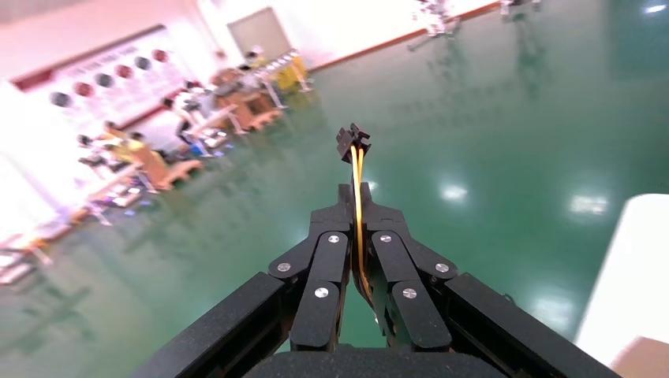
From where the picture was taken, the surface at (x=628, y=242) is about 0.738 meters away.
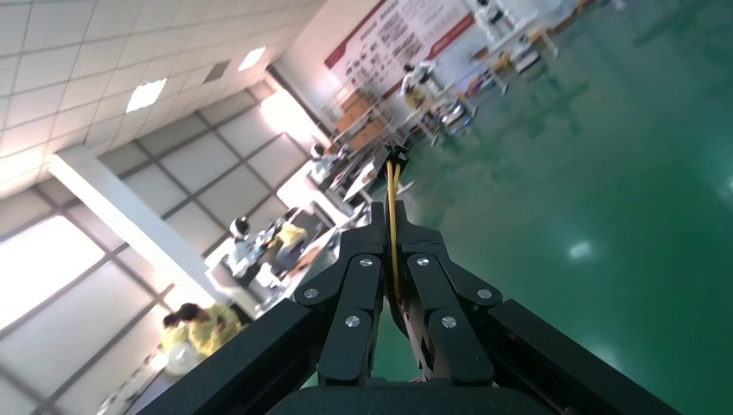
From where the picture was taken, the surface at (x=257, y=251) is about 4.010 meters away.
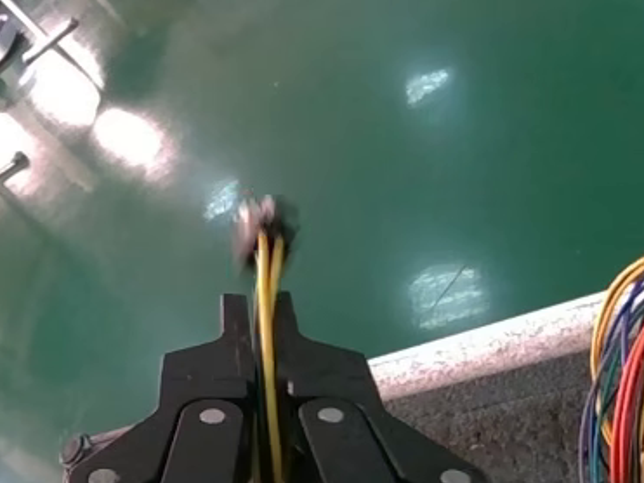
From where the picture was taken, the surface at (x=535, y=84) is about 2.093 meters away.
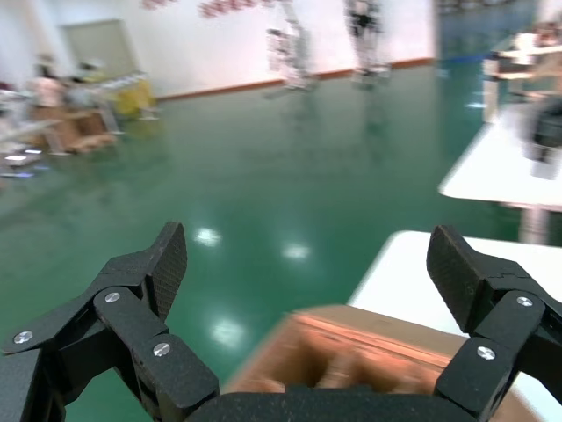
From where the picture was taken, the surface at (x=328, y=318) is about 0.522 meters away.
